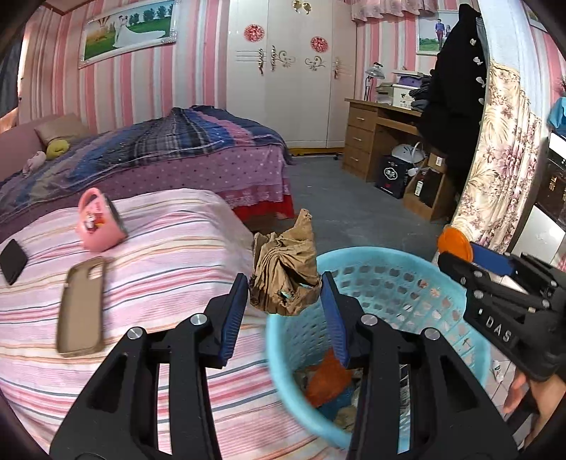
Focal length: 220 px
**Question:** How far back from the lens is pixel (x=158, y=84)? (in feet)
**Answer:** 6.1

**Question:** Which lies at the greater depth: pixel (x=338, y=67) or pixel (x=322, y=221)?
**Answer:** pixel (x=338, y=67)

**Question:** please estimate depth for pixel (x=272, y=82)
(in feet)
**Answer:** 6.2

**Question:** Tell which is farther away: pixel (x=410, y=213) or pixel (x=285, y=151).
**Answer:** pixel (x=410, y=213)

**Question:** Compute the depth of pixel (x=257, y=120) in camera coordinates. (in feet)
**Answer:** 6.8

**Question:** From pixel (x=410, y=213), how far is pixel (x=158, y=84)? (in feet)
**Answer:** 9.5

